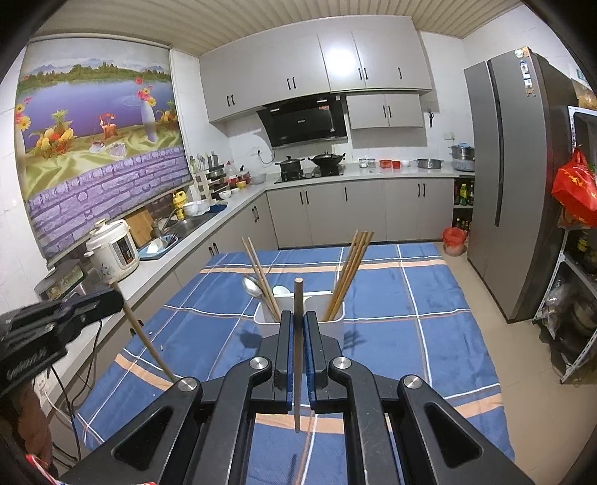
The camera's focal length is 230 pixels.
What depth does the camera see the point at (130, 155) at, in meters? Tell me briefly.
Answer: The range from the camera to the point at (130, 155) is 1.236 m.
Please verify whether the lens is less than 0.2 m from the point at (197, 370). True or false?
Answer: false
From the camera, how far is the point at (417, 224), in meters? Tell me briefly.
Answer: From the viewpoint of this photo, the point at (417, 224) is 2.153 m away.
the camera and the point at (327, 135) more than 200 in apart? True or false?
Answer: false
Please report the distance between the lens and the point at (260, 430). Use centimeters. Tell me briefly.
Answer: The estimated depth of the point at (260, 430) from the camera is 28.3 cm.
